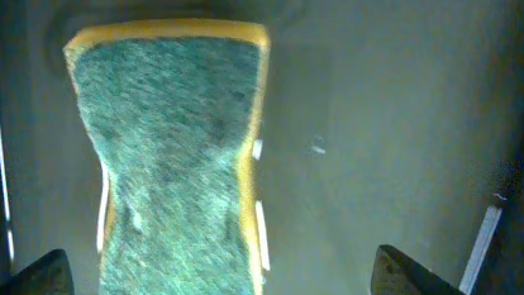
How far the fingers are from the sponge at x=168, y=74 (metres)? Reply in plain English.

roughly 0.051m

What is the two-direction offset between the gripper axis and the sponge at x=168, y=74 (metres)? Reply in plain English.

Move 0.014m left and 0.037m up.

